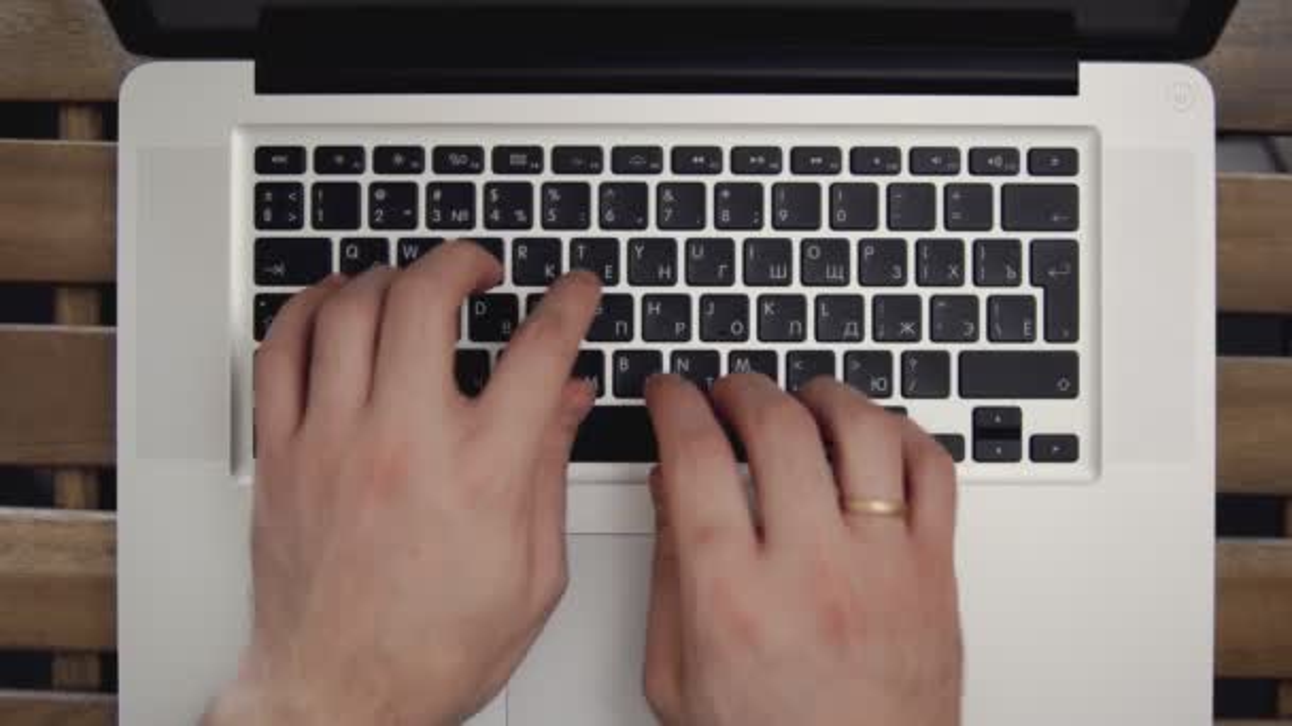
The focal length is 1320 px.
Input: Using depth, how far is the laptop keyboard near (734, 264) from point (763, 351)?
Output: roughly 1.2 inches
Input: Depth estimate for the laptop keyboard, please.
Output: roughly 17.5 inches
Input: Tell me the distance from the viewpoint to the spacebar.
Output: roughly 17.4 inches
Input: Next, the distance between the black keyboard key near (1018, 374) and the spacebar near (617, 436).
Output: roughly 5.3 inches
